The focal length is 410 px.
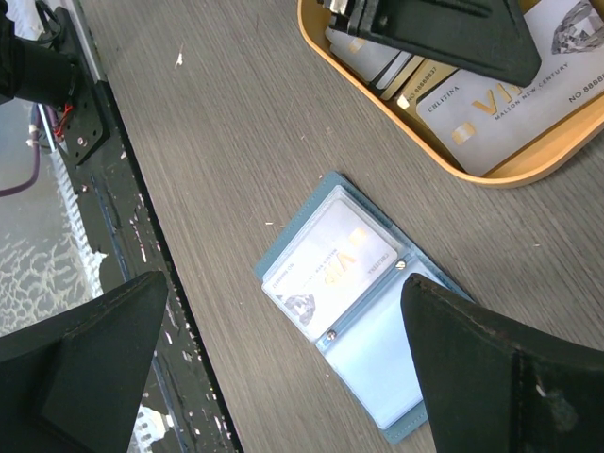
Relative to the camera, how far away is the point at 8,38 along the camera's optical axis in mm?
394

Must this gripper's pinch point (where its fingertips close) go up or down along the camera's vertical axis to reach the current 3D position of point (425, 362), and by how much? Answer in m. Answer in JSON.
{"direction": "down", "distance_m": 0.022}

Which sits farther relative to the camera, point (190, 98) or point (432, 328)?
point (190, 98)

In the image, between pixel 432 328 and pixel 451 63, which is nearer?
pixel 432 328

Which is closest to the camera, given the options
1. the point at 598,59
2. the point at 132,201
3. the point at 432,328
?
the point at 432,328

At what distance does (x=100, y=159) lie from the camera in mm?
448

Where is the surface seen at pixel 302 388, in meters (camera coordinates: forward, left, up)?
(0.305, 0.000, -0.122)

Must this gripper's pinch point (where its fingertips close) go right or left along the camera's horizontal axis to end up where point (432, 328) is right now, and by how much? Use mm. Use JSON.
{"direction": "right", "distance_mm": 46}

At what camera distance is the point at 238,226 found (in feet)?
1.124

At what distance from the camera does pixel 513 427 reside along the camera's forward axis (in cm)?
7.7

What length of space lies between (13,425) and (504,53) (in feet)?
0.706

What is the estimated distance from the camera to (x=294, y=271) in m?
0.289

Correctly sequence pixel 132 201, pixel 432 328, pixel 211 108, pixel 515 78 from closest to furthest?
1. pixel 432 328
2. pixel 515 78
3. pixel 211 108
4. pixel 132 201

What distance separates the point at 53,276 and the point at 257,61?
37.3 cm

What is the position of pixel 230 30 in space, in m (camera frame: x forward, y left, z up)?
(0.352, 0.062, 0.169)

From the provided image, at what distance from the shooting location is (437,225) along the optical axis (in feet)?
0.841

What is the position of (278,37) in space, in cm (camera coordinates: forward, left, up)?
(32.5, 1.9, 15.0)

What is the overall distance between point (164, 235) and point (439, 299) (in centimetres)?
32.6

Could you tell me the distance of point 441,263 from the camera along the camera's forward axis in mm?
255

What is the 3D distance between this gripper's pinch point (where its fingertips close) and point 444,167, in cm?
13.1

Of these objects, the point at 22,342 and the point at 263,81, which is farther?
the point at 263,81

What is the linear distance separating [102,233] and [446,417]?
16.67 inches

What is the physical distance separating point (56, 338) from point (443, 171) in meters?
0.229

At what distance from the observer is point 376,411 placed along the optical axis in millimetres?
264

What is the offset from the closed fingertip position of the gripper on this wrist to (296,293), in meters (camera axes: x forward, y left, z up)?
(0.141, -0.004, -0.028)

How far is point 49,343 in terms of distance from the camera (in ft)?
0.260

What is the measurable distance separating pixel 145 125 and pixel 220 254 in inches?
6.52
